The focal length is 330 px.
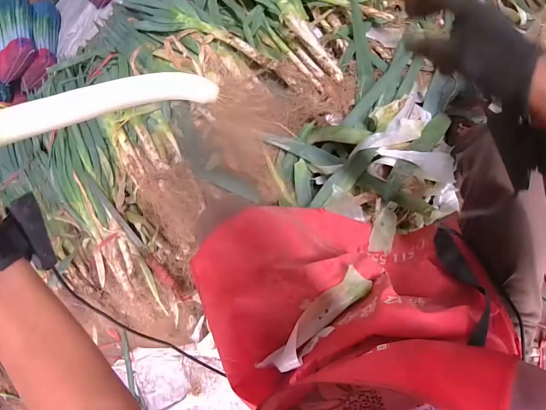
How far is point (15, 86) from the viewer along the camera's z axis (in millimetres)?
1499

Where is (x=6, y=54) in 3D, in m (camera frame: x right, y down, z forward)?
(-1.534, -0.902, 1.323)

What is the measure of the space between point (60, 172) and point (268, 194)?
74.9cm

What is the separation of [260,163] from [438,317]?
595 millimetres

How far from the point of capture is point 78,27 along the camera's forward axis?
1.574 metres

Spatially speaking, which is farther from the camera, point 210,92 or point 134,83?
point 210,92

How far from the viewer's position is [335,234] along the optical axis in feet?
1.836

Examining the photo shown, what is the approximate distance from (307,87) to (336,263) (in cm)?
55.1

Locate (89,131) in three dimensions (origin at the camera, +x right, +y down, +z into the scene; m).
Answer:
(-0.614, -0.253, 0.982)

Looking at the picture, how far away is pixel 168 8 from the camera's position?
97.1 centimetres

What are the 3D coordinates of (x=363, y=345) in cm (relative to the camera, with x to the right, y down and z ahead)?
(10.4, 15.7, 34.3)

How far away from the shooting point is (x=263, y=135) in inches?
31.24

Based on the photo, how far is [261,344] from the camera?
1.281ft

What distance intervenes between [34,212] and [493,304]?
499mm

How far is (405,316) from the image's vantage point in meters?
0.312

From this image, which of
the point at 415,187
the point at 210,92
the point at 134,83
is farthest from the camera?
the point at 415,187

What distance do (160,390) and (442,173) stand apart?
42.77 inches

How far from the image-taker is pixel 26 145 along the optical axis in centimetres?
114.5

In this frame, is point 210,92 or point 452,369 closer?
point 452,369

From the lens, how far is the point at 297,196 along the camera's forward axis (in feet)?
2.533

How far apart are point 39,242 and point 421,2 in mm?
389

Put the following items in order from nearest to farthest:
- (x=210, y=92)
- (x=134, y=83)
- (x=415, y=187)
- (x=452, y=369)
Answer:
(x=452, y=369) → (x=134, y=83) → (x=210, y=92) → (x=415, y=187)
